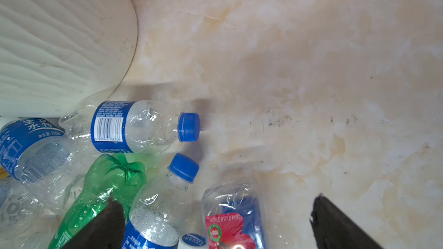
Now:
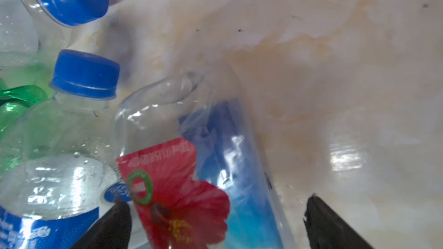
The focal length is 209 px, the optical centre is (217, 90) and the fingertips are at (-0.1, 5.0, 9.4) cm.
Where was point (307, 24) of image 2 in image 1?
[294, 167]
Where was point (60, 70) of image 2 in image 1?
[174, 163]
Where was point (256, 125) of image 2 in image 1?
[265, 214]
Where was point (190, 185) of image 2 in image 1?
[239, 235]
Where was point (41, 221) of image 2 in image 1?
[154, 244]
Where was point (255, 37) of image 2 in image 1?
[269, 167]
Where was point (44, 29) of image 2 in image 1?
[170, 139]
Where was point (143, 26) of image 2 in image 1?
[212, 146]
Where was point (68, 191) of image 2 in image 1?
[169, 230]
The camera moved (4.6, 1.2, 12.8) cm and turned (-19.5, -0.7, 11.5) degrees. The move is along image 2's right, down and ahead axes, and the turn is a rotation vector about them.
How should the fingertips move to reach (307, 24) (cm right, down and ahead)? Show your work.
Same point in image 1: (294, 167)
Lens distortion: small, but non-square pixels can throw off triangulation
Estimated depth ≈ 10.6 cm
Right of the camera ≈ 4.6 cm
Down from the camera ≈ -3.2 cm
From the fingertips = (right, down, depth) − fingertips = (4.6, -3.2, 10.6) − (-0.1, 5.0, 9.4) = (4.7, -8.2, 1.2) cm
Between the fingers? no
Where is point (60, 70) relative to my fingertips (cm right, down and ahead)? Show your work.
Same point in image 1: (174, 163)
Lens distortion: small
Without the rotation = (174, 163) rotated by (19.5, 0.7, -11.5) degrees = (187, 96)
Shift in x = 187 − 60 = 127 px
Pixels from centre = 187 − 217 = -30 px
Depth = (focal length × move right − pixels from centre × move ahead) ÷ shift = (209 × 4.6 − (-30) × 12.8) ÷ 127 = (961.4 − (-384)) ÷ 127 = 1345.4 ÷ 127 = 10.6 cm
Right of the camera = (x − centre x) × depth ÷ focal length = (60 − 217) × 10.6 ÷ 209 = -8.0 cm
Down from the camera = (y − centre y) × depth ÷ focal length = (70 − 90) × 10.6 ÷ 209 = -1.0 cm
From the fingertips = (right, down, depth) − fingertips = (-8.0, -1.0, 10.6) − (-0.1, 5.0, 9.4) = (-7.9, -6.0, 1.2) cm
Between the fingers? no
